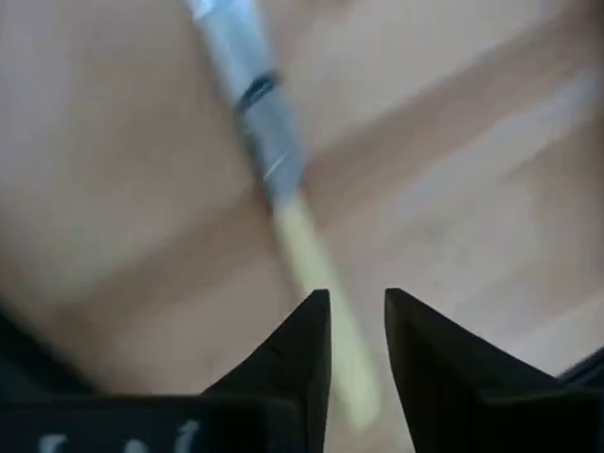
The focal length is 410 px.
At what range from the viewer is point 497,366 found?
0.206 ft

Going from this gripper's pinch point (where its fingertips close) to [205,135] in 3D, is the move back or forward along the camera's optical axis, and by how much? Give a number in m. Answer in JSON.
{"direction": "forward", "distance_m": 0.037}

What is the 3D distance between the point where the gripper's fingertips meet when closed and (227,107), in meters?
0.082

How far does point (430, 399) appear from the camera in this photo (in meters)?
0.073

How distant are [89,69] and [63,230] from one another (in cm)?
5.6

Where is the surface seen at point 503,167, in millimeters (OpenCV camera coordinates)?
(97, -28, 191)

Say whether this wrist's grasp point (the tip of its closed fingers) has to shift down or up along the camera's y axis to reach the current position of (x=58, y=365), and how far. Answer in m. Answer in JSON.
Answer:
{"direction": "down", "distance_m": 0.035}

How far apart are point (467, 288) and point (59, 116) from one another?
0.656 ft

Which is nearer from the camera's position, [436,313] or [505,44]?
[436,313]

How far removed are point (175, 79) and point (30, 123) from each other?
0.047 m

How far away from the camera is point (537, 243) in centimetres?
22.0

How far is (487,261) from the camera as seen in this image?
214 mm

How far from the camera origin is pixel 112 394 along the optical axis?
17.8 centimetres

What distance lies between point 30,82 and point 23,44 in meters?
0.011

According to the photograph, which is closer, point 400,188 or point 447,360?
point 447,360

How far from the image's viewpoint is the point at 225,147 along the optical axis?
0.150 metres

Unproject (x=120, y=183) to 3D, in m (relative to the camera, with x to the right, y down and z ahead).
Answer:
(-0.063, -0.015, 0.144)

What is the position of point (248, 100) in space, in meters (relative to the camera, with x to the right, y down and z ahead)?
(-0.019, -0.045, 0.145)

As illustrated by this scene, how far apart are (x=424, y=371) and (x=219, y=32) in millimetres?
119

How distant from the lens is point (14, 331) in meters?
0.153

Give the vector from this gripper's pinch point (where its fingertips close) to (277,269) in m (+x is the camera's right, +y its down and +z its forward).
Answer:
(-0.025, -0.001, 0.069)

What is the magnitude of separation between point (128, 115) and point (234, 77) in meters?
0.037

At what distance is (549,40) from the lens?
0.170 m

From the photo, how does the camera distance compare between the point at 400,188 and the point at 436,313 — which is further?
the point at 400,188

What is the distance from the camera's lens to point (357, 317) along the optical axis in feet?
0.662
